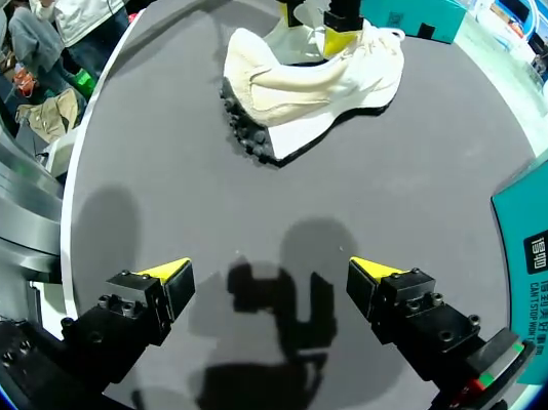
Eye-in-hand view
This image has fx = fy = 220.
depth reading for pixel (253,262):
20.0 cm.
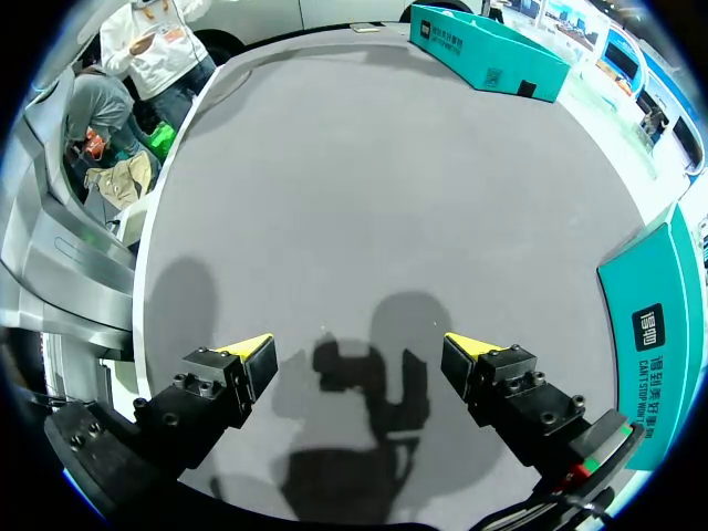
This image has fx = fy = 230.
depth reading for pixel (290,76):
39.6 cm.
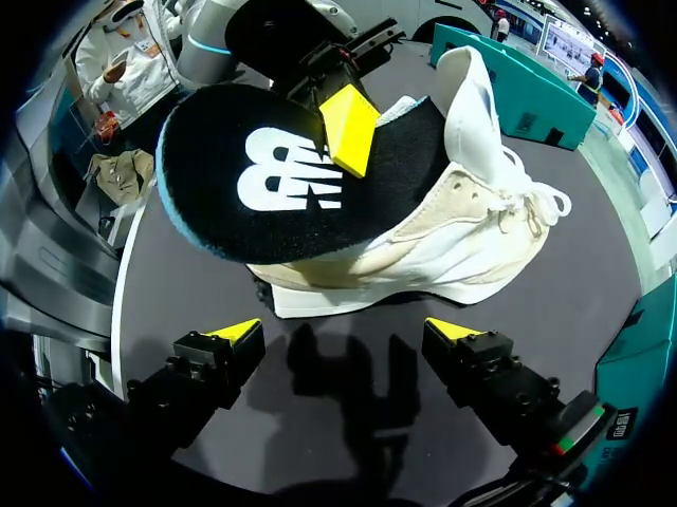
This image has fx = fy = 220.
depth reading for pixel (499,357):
5.6 cm.
